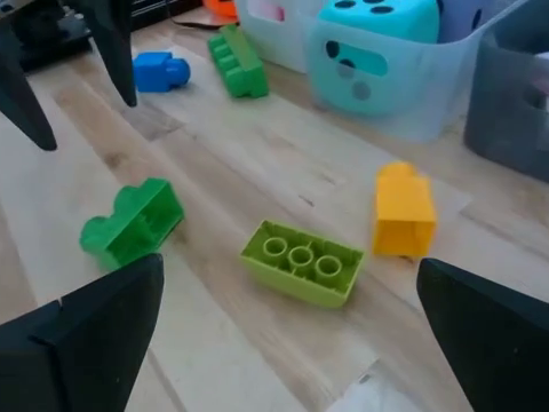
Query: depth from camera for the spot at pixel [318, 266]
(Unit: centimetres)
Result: 20.1 cm
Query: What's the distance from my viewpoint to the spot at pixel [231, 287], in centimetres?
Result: 22.2 cm
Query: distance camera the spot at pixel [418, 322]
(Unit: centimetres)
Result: 19.8 cm
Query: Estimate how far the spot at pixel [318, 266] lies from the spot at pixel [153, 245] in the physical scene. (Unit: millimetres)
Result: 113 mm
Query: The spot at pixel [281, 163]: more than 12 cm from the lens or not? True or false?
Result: True
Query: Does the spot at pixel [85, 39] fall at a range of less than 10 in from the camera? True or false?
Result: False
